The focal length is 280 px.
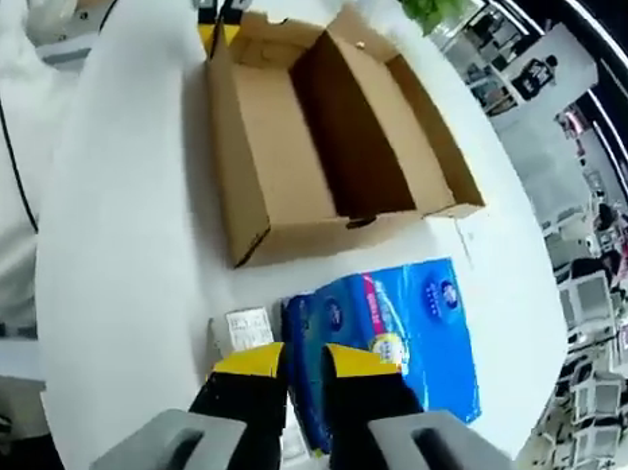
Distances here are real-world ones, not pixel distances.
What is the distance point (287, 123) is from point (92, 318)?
0.307 m

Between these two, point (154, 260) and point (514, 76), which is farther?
point (514, 76)

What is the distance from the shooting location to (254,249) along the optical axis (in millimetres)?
203

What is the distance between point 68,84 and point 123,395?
1.131 ft

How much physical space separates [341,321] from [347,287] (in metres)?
0.023

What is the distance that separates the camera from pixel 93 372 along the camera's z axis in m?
0.152

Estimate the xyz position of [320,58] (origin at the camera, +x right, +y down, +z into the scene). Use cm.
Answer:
(1.2, -24.3, 33.8)

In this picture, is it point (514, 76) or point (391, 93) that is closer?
point (391, 93)

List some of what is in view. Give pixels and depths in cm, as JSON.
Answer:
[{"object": "blue tissue pack", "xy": [387, 329], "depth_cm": 15.1}, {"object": "shoe box", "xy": [311, 147], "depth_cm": 34.2}, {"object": "counter", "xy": [126, 226], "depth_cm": 20.8}, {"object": "small white box", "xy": [248, 329], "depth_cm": 17.5}]

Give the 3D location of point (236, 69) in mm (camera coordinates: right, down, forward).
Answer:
(-105, -229, 334)

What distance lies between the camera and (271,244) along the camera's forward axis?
20.2 centimetres

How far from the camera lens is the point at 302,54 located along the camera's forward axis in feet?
1.170

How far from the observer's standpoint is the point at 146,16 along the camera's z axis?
0.295 meters

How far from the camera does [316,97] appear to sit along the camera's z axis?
355 millimetres

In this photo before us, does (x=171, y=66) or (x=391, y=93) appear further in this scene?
(x=391, y=93)

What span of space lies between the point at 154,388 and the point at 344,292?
0.547ft

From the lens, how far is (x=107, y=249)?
0.633ft

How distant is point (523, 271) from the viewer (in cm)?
57.0
